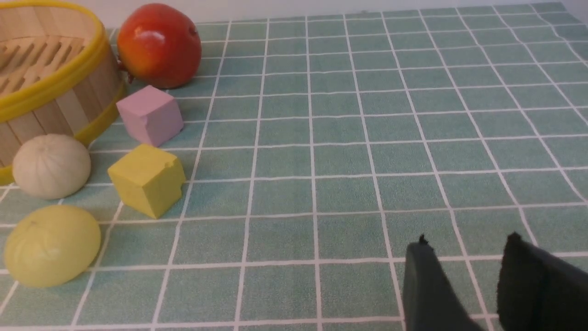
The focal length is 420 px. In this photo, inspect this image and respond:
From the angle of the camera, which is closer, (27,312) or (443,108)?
(27,312)

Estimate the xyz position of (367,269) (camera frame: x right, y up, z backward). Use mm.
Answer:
(40, -60, -259)

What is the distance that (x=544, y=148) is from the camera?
334mm

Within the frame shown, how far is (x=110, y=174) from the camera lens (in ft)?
0.937

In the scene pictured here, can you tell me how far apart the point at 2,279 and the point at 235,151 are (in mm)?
180

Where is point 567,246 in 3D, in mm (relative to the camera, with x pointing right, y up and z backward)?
(169, -47, -267)

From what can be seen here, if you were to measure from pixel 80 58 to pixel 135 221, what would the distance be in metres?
0.145

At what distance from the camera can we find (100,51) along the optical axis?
0.358m

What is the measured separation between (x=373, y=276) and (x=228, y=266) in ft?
0.300

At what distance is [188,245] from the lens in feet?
0.916

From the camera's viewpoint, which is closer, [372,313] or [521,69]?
[372,313]

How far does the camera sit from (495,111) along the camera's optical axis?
0.372 meters

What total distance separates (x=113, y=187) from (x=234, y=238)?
4.43 inches

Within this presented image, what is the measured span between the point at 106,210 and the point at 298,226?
14.2 cm

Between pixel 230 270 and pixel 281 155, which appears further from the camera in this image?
pixel 281 155

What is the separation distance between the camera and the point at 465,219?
28.6cm

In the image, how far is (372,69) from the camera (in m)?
0.435

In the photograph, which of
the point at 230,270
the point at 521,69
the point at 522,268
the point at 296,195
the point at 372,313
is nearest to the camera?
the point at 522,268

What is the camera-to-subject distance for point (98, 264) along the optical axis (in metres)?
0.271

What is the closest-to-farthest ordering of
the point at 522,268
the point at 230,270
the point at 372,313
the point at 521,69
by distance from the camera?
the point at 522,268, the point at 372,313, the point at 230,270, the point at 521,69

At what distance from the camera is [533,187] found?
0.304 meters

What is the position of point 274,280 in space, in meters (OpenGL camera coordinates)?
(-0.017, -0.066, -0.257)

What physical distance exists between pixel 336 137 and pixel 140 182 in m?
0.161
